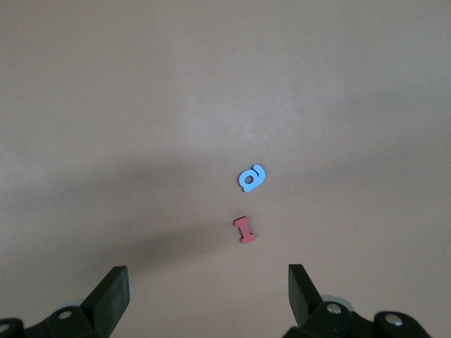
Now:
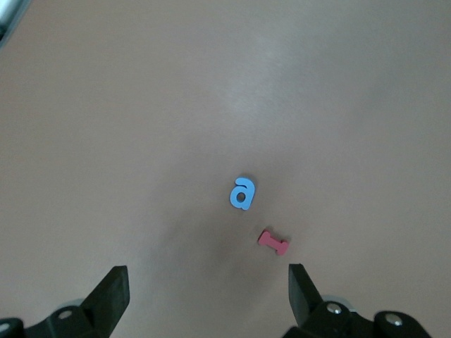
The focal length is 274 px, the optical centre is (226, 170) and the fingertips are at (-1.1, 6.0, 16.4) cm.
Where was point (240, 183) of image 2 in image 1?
[253, 168]
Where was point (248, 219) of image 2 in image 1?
[241, 201]
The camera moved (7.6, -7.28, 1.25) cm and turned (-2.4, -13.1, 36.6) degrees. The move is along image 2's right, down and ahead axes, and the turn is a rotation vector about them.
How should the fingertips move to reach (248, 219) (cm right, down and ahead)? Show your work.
In image 1: (241, 201)
Lens distortion: small
Without the rotation = (241, 201) rotated by (2.4, 13.1, -36.6) degrees = (314, 156)
Disparity in x = 314 - 248 = 66 px
Pixels from centre = 314 - 226 = 88 px
Depth = (focal length * move right - pixels from centre * move ahead) / disparity = (274 * 7.6 - 88 * 1.25) / 66 = (2082.4 - 110) / 66 = 1972.4 / 66 = 29.9 cm
Right of the camera = (x - centre x) * depth / focal length = (248 - 226) * 29.9 / 274 = 2.4 cm
Down from the camera = (y - centre y) * depth / focal length = (219 - 170) * 29.9 / 274 = 5.3 cm
From the fingertips = (right, down, depth) - fingertips = (2.4, 5.3, 29.9) - (-1.1, 6.0, 16.4) = (3.5, -0.7, 13.5) cm
Between the fingers? no
